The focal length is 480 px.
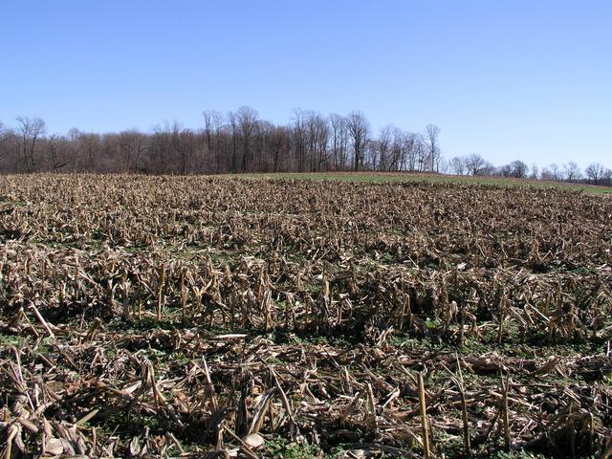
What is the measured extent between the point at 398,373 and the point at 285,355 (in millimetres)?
1140

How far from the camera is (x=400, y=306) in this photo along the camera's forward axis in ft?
19.1

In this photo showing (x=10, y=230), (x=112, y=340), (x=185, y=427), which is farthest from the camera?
(x=10, y=230)

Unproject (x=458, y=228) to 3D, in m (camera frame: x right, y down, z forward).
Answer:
(4.46, -0.04, 13.91)

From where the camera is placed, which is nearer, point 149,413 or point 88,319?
point 149,413

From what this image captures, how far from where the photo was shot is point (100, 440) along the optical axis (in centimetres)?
340

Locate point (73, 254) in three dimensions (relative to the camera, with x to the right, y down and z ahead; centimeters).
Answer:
(-402, 44, 821)

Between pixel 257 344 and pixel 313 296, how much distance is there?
2228 mm

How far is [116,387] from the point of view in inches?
155

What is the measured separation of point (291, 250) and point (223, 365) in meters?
6.20

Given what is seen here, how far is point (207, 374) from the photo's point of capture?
12.7 ft

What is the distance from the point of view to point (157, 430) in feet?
11.7

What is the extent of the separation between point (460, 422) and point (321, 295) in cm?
237

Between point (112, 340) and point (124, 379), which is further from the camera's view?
point (112, 340)

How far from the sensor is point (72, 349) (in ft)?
15.5

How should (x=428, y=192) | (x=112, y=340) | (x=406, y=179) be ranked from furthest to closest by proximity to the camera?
1. (x=406, y=179)
2. (x=428, y=192)
3. (x=112, y=340)

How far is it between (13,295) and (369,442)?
487 cm

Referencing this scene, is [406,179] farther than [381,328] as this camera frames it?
Yes

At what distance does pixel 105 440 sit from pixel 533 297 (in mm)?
5794

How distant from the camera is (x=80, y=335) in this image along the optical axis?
5273 millimetres

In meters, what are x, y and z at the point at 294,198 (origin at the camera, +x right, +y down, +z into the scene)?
(-0.51, -1.34, 20.48)

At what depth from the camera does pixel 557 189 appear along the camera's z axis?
33.6 m

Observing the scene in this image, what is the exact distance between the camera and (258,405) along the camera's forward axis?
3.61 meters
